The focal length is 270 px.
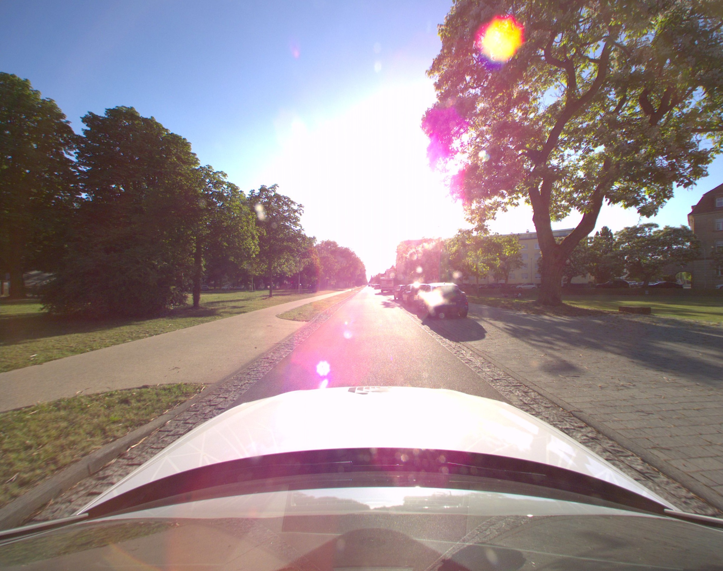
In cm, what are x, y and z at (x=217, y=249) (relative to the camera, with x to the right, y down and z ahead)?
(-793, -181, 1442)

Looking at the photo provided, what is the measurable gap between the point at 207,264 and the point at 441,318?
47217 millimetres

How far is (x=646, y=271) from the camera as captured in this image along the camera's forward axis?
132 feet

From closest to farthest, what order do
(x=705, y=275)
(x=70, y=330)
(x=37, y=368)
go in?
(x=37, y=368) → (x=70, y=330) → (x=705, y=275)

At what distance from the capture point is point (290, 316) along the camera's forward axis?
1254cm

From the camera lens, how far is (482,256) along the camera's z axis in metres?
22.2

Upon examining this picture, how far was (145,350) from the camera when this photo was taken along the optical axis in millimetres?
6099

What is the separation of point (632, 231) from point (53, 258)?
73.3m

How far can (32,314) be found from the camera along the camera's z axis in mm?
10742

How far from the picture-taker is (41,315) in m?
9.93

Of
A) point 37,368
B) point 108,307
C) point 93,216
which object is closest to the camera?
point 37,368

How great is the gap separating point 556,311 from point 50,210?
41.4 m

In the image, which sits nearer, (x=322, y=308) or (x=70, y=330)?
(x=70, y=330)

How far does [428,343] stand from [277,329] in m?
5.20

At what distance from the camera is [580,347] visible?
5949mm

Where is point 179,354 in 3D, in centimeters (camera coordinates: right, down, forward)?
(-406, 151, 587)

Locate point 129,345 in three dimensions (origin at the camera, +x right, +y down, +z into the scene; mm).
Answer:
(-5707, 1450, 6506)

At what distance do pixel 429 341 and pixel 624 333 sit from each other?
201 inches

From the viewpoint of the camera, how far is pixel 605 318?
9.52 meters

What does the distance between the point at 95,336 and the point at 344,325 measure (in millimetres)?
6888

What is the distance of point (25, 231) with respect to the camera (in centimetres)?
2087

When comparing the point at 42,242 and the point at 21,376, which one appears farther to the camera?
the point at 42,242

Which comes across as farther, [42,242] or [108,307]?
[42,242]
